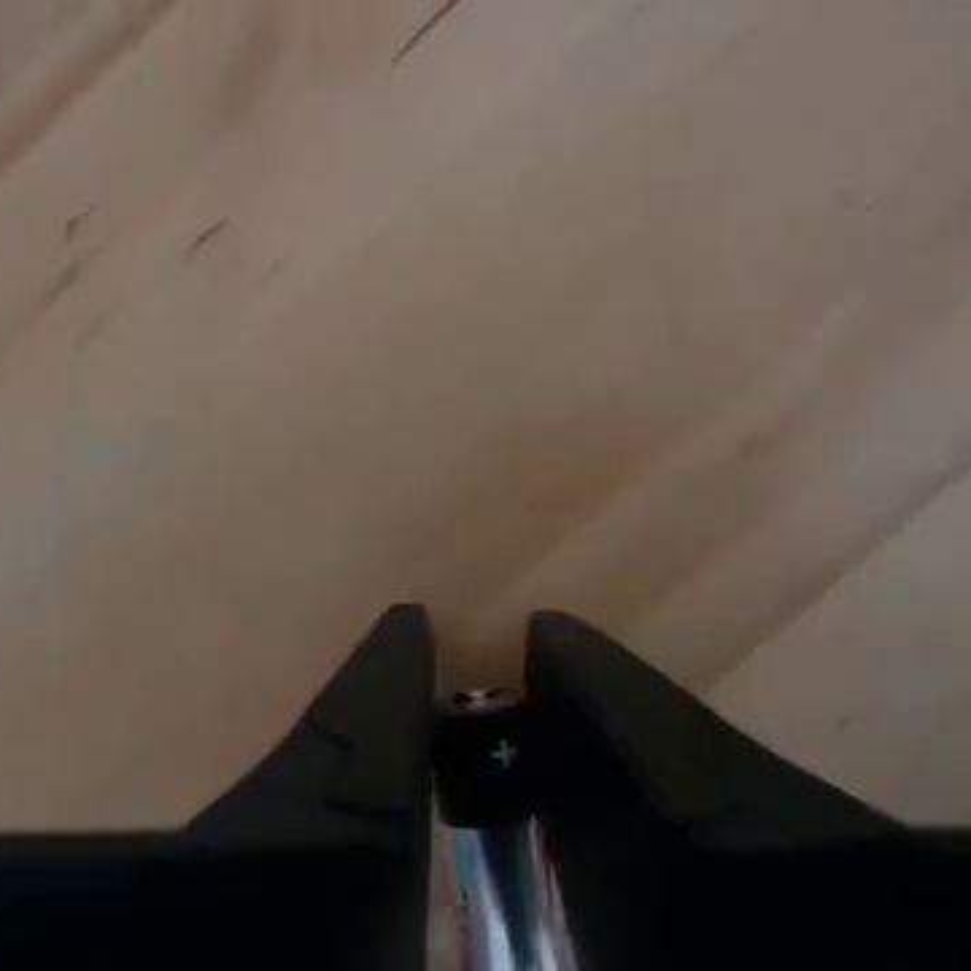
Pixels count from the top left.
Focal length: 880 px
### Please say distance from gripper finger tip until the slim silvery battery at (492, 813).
2.3 cm

